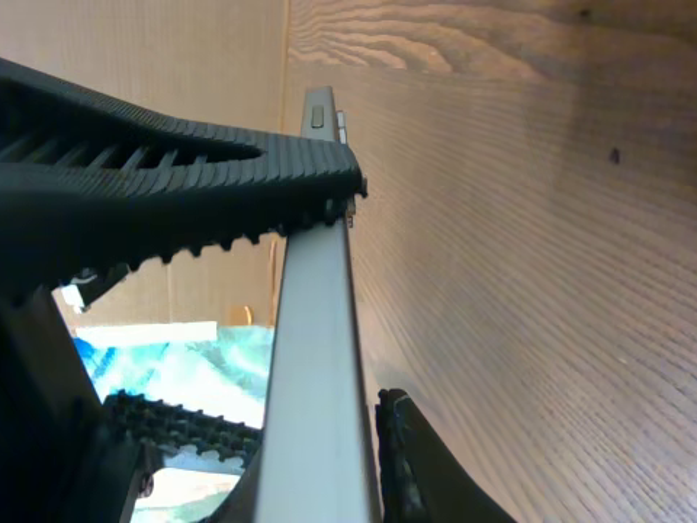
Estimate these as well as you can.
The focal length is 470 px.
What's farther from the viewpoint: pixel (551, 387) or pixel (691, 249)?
Pixel (551, 387).
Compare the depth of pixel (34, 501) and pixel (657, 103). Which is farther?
Pixel (657, 103).
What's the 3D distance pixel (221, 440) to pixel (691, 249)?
13.8 cm.
